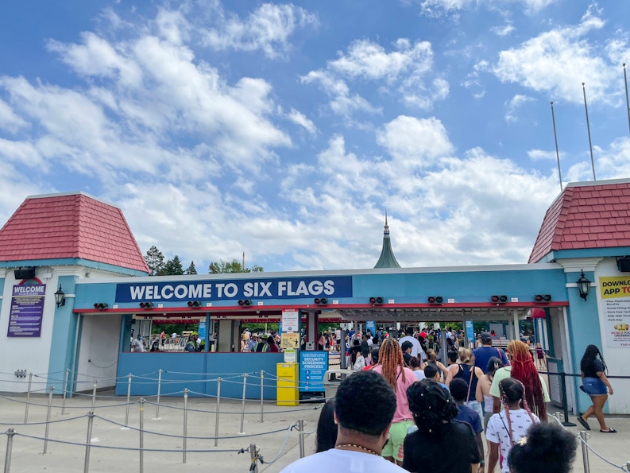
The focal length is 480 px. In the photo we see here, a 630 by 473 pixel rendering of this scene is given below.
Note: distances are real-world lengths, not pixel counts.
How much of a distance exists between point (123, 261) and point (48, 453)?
10.5 metres

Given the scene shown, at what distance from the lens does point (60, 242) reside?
15930 millimetres

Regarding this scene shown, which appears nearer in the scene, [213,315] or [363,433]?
[363,433]

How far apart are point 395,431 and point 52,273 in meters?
14.6

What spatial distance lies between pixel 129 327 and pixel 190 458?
10.5 meters

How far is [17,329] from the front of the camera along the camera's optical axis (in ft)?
51.3

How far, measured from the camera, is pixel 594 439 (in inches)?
345

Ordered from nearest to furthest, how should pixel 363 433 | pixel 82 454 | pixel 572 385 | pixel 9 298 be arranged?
pixel 363 433 → pixel 82 454 → pixel 572 385 → pixel 9 298

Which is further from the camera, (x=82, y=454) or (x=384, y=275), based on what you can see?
(x=384, y=275)

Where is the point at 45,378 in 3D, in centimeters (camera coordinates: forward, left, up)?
(1461, 827, -434)

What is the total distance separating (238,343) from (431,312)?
7.45 metres

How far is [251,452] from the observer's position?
15.4 feet

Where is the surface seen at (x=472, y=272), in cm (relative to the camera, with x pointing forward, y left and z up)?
(1297, -428, -98)

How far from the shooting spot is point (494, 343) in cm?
3024

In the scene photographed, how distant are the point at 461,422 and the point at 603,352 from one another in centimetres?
987

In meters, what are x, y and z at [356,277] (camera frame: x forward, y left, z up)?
(13.73, -1.19, -1.17)

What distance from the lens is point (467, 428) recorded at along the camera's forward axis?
3.52m

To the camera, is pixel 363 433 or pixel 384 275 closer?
pixel 363 433

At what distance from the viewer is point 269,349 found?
15604 mm

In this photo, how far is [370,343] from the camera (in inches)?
752

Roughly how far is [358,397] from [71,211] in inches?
677

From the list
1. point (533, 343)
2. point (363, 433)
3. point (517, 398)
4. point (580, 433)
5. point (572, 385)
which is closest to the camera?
point (363, 433)

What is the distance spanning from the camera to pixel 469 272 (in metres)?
13.0
